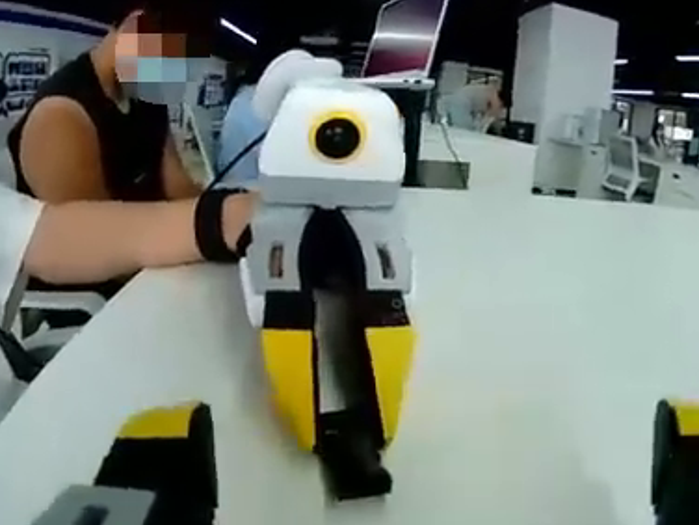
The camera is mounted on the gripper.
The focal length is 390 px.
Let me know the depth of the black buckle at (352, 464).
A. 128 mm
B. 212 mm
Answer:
A.
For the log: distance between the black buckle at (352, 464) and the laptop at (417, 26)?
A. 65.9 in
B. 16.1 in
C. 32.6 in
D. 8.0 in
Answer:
C.
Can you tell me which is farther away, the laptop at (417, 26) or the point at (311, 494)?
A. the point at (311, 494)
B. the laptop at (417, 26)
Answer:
B.
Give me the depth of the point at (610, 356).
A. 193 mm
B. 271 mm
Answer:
A.
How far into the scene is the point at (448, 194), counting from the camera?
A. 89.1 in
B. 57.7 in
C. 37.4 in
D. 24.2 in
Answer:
D.
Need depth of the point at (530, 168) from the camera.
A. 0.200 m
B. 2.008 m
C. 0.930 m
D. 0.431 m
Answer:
B.
